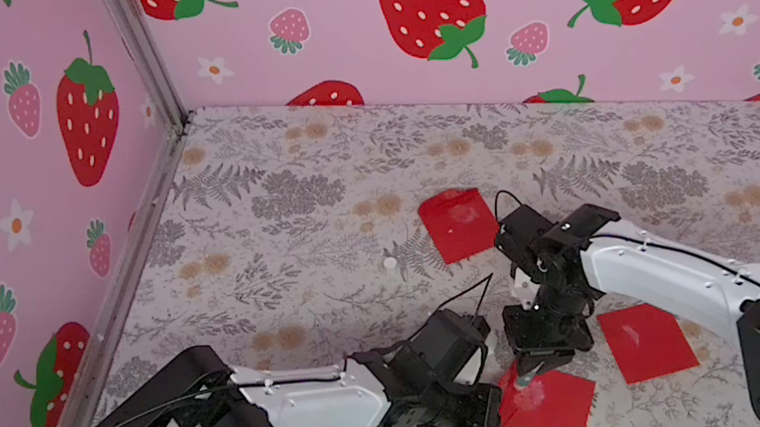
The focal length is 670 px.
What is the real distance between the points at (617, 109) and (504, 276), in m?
0.42
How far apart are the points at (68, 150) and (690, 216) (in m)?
0.94
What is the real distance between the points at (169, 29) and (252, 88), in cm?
17.0
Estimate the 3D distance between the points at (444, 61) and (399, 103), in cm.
12.2
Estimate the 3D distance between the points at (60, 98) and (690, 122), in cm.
101.7
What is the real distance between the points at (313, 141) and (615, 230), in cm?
68.8
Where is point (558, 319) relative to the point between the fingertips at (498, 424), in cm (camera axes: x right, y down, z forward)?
6.3, -15.9, -10.8
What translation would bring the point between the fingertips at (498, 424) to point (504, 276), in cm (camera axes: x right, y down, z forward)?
1.8, -17.1, 15.3
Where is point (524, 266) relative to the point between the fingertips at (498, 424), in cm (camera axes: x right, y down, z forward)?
2.5, -21.9, -10.7
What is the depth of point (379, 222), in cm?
109.0
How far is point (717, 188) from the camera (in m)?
1.13
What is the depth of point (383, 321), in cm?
97.8
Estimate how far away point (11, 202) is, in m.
0.83
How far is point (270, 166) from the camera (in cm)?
116.3
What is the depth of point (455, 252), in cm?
105.9
